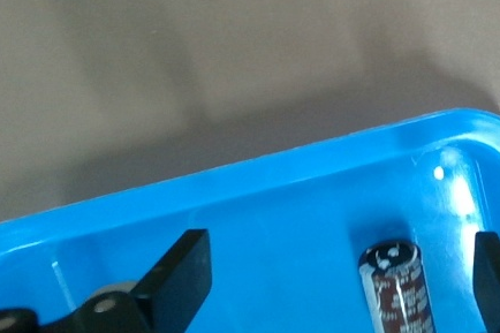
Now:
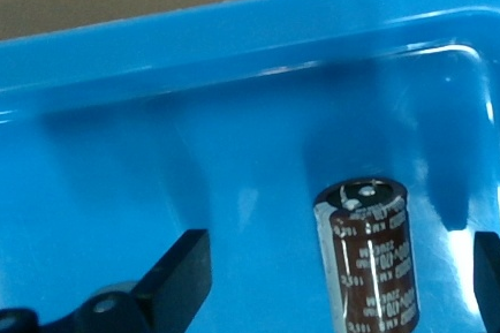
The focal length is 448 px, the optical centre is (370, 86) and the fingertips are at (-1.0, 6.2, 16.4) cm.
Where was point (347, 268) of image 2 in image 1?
[385, 308]
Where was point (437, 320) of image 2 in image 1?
out of view
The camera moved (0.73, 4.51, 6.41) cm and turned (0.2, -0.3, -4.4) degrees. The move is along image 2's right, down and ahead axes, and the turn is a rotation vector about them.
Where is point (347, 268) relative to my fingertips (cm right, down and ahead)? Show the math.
In image 1: (385, 308)
Lens distortion: small
Without the rotation = (385, 308) rotated by (-0.2, 0.3, 4.4) degrees = (370, 311)
Disparity in y = 311 − 268 = 43 px
Pixels from centre = 311 − 86 = 225 px
Depth = (focal length × move down − pixels from centre × move ahead) ÷ disparity = (448 × 4.51 − 225 × 6.41) ÷ 43 = (2020.48 − 1442.25) ÷ 43 = 578.23 ÷ 43 = 13.4 cm
Right of the camera = (x − centre x) × depth ÷ focal length = (347 − 370) × 13.4 ÷ 448 = -0.7 cm
Down from the camera = (y − centre y) × depth ÷ focal length = (268 − 86) × 13.4 ÷ 448 = 5.4 cm
Offset = (right, down, depth) − fingertips = (-0.7, 5.4, 13.4) − (-1.0, 6.2, 16.4) = (0.3, -0.8, -3.0) cm
Is that point where the fingertips would close? maybe
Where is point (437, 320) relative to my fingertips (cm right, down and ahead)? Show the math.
In image 1: out of view, so can't triangulate
Depth ≈ 16.8 cm
Right of the camera = (x − centre x) × depth ÷ focal length = (437 − 370) × 16.8 ÷ 448 = 2.5 cm
Down from the camera = (y − centre y) × depth ÷ focal length = (320 − 86) × 16.8 ÷ 448 = 8.8 cm
Offset = (right, down, depth) − fingertips = (2.5, 8.8, 16.8) − (-1.0, 6.2, 16.4) = (3.5, 2.6, 0.4) cm
Is that point where the fingertips would close? no
